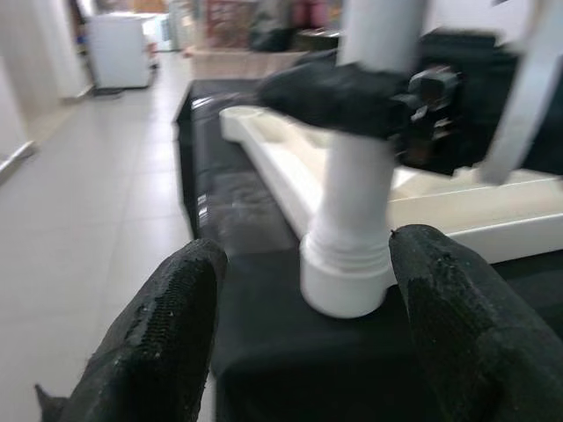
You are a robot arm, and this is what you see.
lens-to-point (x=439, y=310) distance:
69 mm
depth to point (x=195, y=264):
81 mm
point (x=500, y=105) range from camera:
120 mm
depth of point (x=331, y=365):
195 mm
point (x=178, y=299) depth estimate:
70 mm
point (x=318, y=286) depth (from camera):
209 mm
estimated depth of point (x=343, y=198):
184 mm
